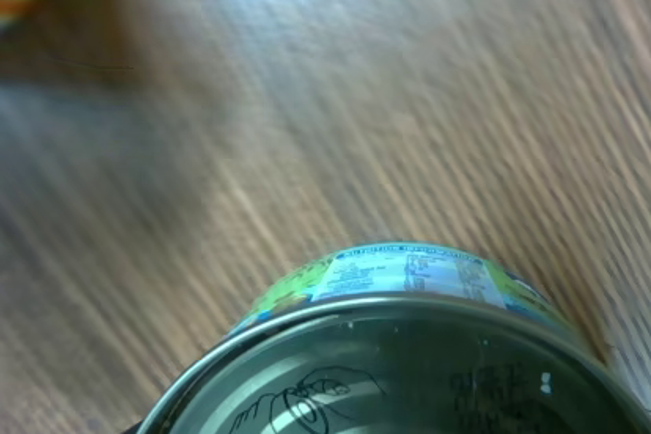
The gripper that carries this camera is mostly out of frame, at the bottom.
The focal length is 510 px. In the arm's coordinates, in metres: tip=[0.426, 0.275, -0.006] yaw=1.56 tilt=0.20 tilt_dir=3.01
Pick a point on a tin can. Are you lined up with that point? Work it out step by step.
Tin can: pixel (400, 398)
Going straight down, the gripper lands at: (396, 405)
Error right in the image ≈ 0.000 m
Error up in the image ≈ 0.020 m
Image right, in the arm's axes = (cos(yaw), sin(yaw)) = (cos(1.56), sin(1.56)) = (0.011, 1.000)
Image up, in the arm's axes = (-sin(yaw), cos(yaw)) = (-1.000, 0.011)
Move = error right × image right + error up × image up = 0.000 × (0.011, 1.000) + 0.020 × (-1.000, 0.011) = (-0.020, 0.000) m
New position = tip + move = (0.426, 0.275) + (-0.020, 0.000) = (0.406, 0.275) m
Distance to move = √((-0.020)² + 0.000²) = 0.02000 m
Lined up (within 0.02 m)? 0.02000 ≥ 0.02, so no
